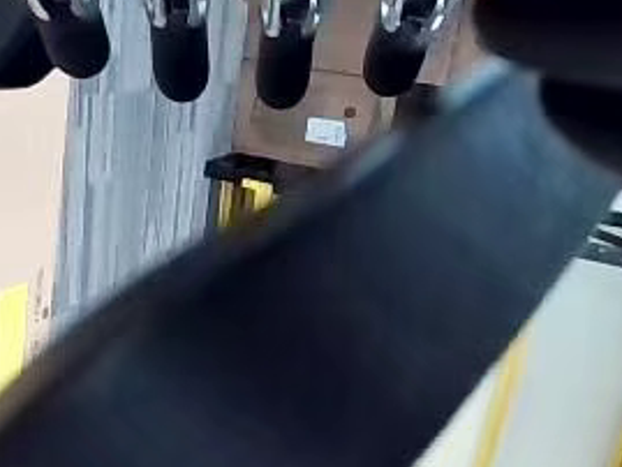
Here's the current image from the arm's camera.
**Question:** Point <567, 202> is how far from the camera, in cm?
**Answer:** It's about 9.2 cm away.

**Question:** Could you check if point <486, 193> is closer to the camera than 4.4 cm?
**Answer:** no

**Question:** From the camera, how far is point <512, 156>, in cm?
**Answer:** Looks like 9.2 cm.

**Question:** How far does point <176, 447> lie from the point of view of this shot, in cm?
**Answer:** 9.7 cm.

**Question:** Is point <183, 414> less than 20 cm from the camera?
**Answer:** yes

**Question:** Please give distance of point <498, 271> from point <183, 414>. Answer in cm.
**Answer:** Roughly 4.5 cm.

